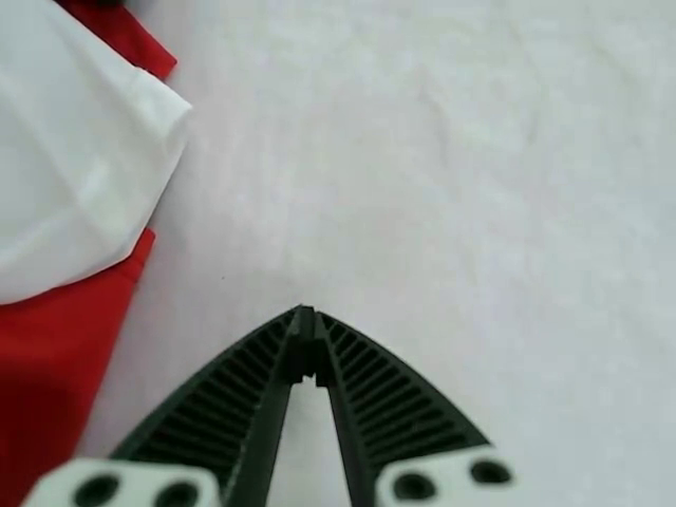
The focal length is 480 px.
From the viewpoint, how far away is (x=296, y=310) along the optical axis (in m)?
0.131

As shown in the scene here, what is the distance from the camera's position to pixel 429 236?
0.142 m

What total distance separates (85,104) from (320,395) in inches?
4.05

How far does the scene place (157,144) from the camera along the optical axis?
13.9 centimetres

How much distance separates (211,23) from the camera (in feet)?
0.533

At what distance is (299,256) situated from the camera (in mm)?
148

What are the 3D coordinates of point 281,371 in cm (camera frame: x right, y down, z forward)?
(-1.3, 2.6, 10.7)

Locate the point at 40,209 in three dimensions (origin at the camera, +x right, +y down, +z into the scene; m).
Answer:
(-0.073, -0.011, 0.117)

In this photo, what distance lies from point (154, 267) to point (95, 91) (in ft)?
0.181

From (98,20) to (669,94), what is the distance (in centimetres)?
17.6

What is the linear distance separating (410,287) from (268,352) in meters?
0.050

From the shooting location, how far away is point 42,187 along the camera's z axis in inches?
4.57

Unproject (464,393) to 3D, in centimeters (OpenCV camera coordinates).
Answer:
(3.5, 3.9, 13.5)

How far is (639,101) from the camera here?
5.37 inches

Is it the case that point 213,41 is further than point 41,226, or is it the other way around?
point 213,41

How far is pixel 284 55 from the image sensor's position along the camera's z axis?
0.157 metres

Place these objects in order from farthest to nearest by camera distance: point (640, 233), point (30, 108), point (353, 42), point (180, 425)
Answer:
point (353, 42) > point (640, 233) > point (30, 108) > point (180, 425)

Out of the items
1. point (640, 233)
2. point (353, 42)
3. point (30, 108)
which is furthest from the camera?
point (353, 42)

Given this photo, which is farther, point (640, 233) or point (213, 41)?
point (213, 41)

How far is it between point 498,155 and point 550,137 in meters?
0.016

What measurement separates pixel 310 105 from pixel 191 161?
0.043 meters

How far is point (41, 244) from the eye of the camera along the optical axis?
4.72 inches

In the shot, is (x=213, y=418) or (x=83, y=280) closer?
(x=213, y=418)
